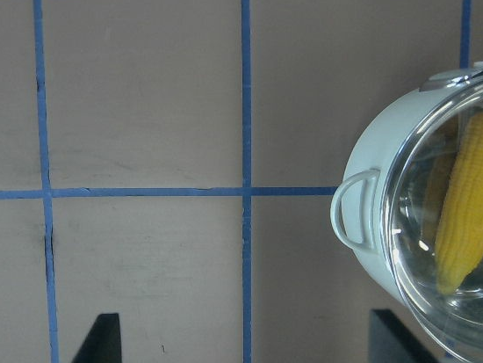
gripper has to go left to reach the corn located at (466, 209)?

No.

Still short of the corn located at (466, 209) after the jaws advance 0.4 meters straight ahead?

No.

